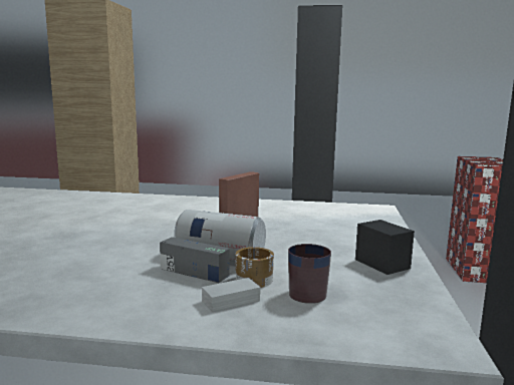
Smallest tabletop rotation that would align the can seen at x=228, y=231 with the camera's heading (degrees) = 71
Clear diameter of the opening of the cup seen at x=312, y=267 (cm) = 5
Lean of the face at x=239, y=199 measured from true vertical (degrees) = 0
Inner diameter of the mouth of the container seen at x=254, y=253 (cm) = 4
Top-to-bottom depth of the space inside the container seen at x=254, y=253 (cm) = 3
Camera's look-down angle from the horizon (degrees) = 13
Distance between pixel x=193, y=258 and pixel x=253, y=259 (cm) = 8
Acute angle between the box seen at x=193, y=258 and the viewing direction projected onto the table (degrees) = 62
